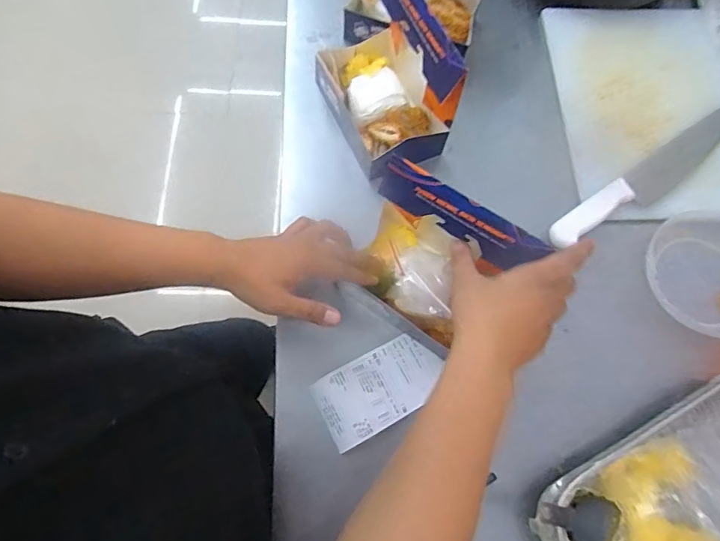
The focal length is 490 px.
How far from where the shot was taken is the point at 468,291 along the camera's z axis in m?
0.437

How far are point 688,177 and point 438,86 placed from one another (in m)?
0.372

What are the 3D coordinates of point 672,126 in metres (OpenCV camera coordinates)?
(0.430, -0.199, 0.677)

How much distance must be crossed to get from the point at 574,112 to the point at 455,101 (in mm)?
211

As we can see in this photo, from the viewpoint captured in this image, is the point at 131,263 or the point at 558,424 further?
the point at 558,424

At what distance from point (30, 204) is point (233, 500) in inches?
13.70

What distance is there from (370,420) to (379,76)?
0.433m

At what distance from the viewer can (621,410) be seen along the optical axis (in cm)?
65.4

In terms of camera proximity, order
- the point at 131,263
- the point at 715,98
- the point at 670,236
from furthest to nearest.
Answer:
1. the point at 715,98
2. the point at 670,236
3. the point at 131,263

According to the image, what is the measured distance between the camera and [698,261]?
0.619 m

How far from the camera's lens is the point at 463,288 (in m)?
0.443

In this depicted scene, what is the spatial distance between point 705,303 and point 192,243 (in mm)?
605

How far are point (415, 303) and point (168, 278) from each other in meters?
0.255

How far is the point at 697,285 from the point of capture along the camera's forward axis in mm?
617

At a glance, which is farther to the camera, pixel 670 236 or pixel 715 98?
pixel 715 98

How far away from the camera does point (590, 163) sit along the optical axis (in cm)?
64.3

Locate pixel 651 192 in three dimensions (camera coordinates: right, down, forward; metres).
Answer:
(0.375, -0.100, 0.635)

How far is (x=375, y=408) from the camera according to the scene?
536 mm

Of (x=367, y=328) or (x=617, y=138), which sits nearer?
(x=367, y=328)

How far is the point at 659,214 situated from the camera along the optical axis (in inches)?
24.67

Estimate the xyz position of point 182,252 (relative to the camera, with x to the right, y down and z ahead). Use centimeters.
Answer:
(-16.5, -1.7, 45.3)

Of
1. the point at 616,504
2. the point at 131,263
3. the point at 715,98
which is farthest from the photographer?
the point at 715,98

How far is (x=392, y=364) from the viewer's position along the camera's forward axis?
22.21 inches
